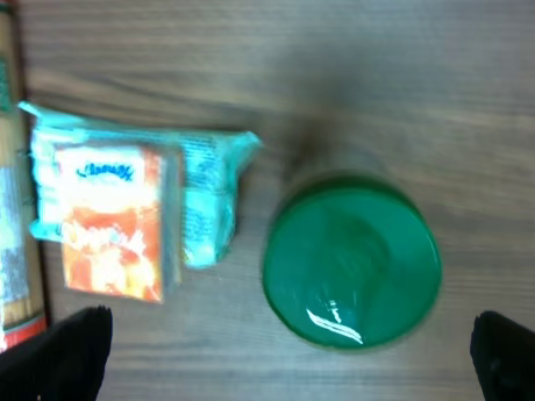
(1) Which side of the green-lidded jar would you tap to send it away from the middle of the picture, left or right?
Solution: Left.
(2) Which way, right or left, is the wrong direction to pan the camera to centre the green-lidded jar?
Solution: Left.
